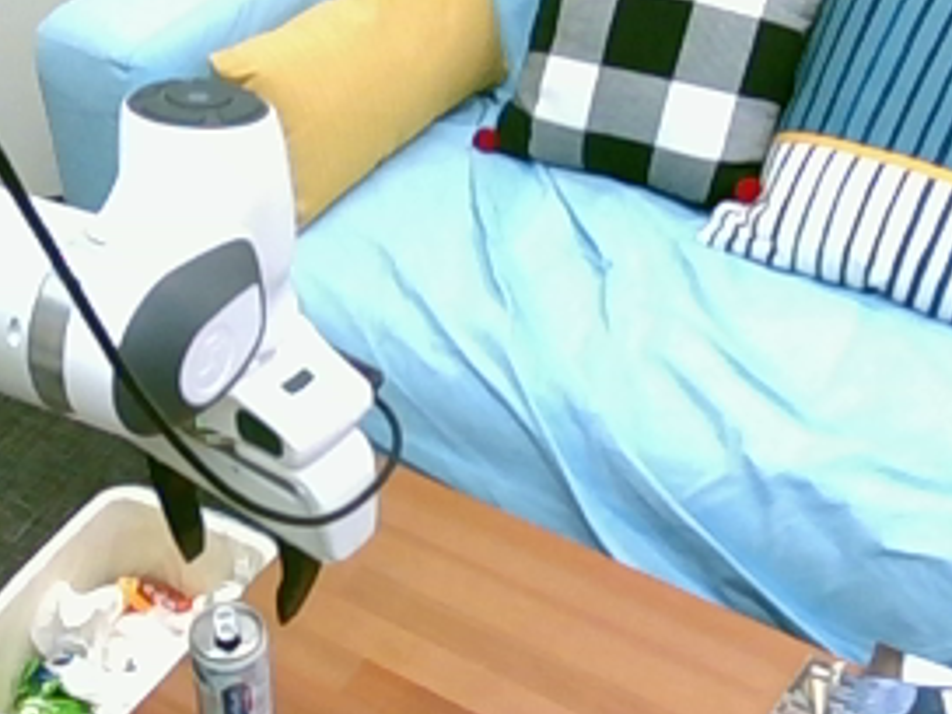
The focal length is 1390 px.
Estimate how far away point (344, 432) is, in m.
0.744
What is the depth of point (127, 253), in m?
0.621
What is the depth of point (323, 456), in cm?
74.7
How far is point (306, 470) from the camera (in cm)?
74.4
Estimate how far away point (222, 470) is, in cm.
81.8
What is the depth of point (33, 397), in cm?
65.9
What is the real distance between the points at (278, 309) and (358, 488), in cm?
10.9
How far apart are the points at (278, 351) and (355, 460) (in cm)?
7.3
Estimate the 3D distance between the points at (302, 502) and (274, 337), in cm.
9.8
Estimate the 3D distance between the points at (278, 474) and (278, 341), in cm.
8.3
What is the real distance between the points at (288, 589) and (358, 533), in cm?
9.5
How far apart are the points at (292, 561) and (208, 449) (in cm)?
8.6
